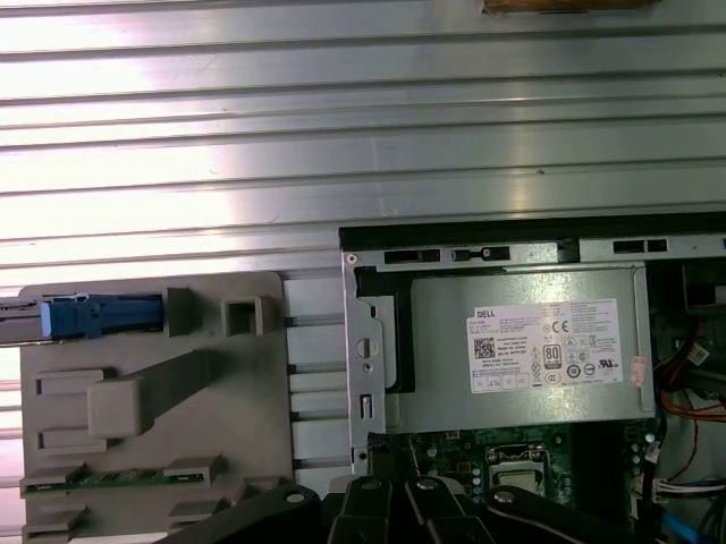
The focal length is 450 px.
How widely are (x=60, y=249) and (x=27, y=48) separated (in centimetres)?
17.6

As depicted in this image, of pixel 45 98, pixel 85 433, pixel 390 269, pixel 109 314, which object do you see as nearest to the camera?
pixel 390 269

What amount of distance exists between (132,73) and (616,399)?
1.419ft

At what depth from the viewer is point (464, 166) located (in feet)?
1.266

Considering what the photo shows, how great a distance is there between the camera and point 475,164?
1.266ft

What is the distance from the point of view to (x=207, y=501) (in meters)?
0.359

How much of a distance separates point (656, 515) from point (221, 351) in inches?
14.34

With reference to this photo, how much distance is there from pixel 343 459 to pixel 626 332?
0.245 meters

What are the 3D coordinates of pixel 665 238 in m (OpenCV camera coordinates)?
(0.147, -0.019, 0.216)

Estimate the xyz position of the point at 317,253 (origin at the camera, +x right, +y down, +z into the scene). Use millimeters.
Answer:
(-39, -21, 380)

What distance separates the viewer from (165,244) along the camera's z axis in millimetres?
377

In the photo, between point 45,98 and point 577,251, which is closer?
point 577,251

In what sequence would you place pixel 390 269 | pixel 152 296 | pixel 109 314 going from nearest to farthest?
pixel 390 269 < pixel 109 314 < pixel 152 296

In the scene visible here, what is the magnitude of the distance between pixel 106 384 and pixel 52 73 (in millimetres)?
305

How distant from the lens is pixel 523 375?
8.73 inches

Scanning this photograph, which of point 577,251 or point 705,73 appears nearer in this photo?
point 577,251

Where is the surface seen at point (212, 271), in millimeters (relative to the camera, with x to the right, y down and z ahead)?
(-127, -5, 377)

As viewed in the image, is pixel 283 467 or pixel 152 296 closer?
pixel 152 296

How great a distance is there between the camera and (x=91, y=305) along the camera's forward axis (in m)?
0.243

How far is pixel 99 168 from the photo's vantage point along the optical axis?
0.378 m

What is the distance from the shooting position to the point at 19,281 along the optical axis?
0.373 meters

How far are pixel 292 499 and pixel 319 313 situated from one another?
27.7 centimetres

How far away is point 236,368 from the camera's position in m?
0.369
